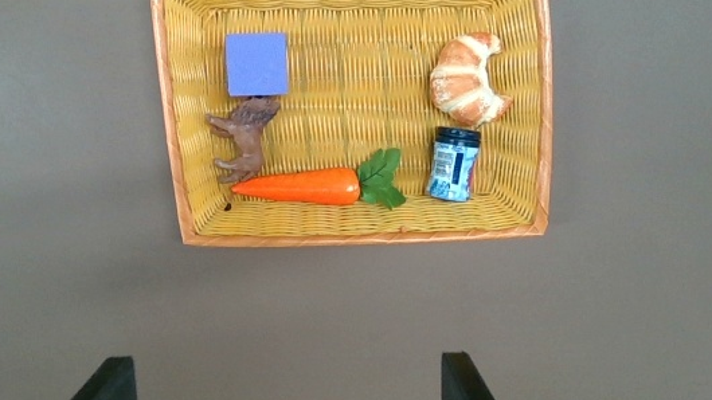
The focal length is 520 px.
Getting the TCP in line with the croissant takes 6 in right and 4 in up.
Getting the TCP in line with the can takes 6 in right and 2 in up.
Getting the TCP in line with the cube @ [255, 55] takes 2 in left and 5 in up.
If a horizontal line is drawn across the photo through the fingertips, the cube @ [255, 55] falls above it.
